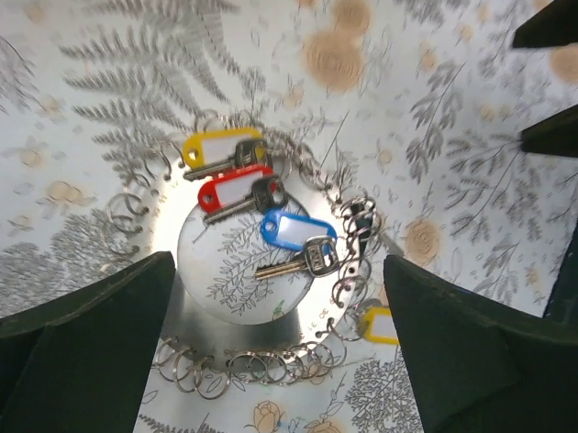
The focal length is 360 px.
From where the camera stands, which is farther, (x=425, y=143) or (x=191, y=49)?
(x=425, y=143)

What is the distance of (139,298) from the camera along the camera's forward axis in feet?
0.379

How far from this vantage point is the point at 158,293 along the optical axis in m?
0.132

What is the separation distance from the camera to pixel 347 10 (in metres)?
0.263

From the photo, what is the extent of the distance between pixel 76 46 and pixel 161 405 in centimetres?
21.4

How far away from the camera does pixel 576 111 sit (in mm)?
150

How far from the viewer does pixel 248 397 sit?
0.208 meters

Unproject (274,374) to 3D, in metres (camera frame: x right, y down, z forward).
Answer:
(-0.009, 0.095, 0.214)

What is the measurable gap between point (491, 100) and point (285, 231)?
7.94 inches

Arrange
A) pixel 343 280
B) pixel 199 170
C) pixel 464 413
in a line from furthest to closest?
pixel 343 280 → pixel 199 170 → pixel 464 413

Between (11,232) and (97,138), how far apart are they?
0.224 ft

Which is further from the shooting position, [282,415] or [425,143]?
[425,143]

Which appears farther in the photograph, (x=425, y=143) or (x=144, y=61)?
(x=425, y=143)

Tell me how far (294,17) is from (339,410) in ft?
0.861

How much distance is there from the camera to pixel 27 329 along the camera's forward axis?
0.230ft

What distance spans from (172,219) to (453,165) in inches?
8.03

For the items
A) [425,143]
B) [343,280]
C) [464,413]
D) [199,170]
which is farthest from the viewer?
[425,143]

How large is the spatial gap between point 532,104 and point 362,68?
153mm

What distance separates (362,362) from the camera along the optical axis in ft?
0.753

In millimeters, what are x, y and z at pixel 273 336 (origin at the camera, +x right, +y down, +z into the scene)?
(-9, 72, 217)

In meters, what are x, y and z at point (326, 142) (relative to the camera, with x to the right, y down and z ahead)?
(0.025, -0.050, 0.244)

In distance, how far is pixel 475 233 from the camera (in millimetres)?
266

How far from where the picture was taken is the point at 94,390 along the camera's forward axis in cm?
8.8
